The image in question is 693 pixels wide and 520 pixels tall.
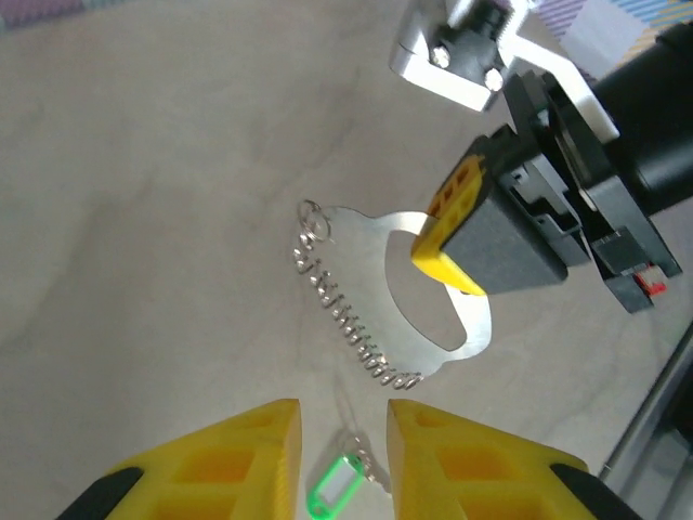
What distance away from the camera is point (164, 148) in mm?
417

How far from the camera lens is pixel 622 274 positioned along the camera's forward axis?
150 mm

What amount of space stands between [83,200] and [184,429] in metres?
0.22

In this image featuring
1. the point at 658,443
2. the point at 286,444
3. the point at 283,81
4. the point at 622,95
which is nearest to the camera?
the point at 286,444

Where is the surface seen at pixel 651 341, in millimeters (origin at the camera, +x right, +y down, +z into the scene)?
(297, 77, 401)

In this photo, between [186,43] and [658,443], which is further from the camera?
[186,43]

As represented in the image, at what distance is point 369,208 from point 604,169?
29.9cm

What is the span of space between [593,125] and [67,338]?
35.3cm

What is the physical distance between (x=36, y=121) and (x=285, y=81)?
25.8cm

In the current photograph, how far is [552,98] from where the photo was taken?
17.1 centimetres

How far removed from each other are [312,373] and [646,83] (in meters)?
0.27

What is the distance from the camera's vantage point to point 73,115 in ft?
1.38

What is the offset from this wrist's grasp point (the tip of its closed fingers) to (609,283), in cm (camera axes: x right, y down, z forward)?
(9.8, -2.7, 6.2)

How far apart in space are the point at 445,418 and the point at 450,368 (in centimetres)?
29.0

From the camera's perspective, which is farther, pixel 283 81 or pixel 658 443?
pixel 283 81

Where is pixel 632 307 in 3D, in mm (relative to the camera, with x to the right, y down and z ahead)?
(111, 17, 159)

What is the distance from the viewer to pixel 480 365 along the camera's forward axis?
360 mm

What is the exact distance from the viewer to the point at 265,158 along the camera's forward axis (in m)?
0.43

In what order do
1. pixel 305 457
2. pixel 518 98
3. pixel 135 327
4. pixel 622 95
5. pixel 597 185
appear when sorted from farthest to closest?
1. pixel 135 327
2. pixel 305 457
3. pixel 518 98
4. pixel 622 95
5. pixel 597 185

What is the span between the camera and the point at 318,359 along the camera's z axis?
1.114 ft

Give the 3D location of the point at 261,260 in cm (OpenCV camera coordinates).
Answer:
(-6.9, -0.1, 37.4)

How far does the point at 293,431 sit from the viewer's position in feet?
0.27

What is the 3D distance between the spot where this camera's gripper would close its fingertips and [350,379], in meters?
0.25

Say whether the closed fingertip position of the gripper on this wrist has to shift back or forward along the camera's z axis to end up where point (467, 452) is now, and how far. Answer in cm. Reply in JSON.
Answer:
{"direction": "back", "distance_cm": 2.1}

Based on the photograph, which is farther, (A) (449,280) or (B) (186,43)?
(B) (186,43)

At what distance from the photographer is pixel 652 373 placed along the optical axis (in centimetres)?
38.4

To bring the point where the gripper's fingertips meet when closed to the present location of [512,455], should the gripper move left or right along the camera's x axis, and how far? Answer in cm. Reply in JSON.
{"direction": "right", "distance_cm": 2.6}
